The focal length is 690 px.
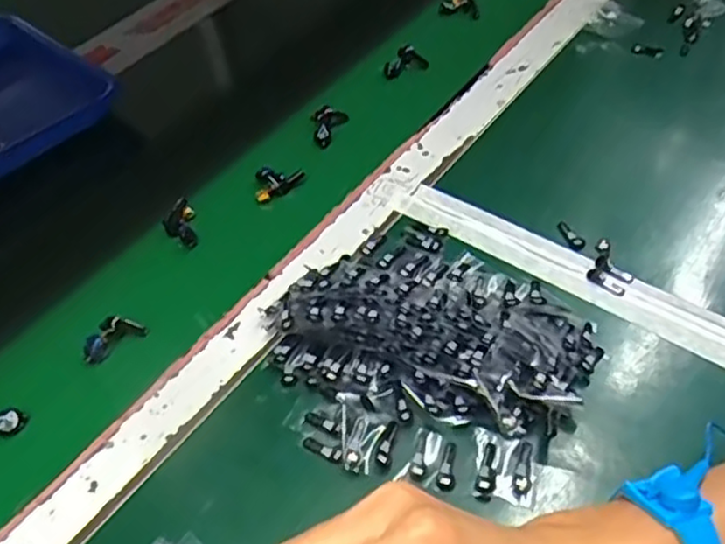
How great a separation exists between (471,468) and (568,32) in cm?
44.7

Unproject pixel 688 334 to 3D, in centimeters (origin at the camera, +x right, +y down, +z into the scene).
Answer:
(20.5, 3.9, 43.5)

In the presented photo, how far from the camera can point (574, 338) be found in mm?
426

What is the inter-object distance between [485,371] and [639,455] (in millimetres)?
100

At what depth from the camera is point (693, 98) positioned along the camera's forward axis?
689mm

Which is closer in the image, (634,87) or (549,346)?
(549,346)

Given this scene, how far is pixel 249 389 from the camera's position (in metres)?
0.434

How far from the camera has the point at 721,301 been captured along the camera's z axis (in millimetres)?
447

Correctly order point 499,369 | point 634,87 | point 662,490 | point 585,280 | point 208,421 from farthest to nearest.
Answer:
point 634,87 → point 585,280 → point 208,421 → point 499,369 → point 662,490

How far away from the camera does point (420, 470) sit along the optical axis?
1.285 feet

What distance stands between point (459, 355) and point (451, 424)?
40mm

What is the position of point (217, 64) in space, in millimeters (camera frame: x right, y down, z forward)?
(-284, -406, 1352)

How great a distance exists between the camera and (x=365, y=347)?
0.427 metres

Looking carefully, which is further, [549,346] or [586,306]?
[586,306]

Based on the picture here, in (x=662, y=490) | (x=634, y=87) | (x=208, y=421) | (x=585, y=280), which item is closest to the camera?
(x=662, y=490)

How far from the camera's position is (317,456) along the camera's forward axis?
0.401 m

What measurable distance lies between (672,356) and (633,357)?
2.3cm

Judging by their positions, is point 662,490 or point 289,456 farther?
point 289,456

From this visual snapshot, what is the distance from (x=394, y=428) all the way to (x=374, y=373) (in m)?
0.036

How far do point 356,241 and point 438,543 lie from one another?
29.5 centimetres

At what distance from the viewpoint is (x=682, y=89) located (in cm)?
66.7

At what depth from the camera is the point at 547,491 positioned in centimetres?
38.0

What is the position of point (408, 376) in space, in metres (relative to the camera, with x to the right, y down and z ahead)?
(0.028, 0.063, 0.415)
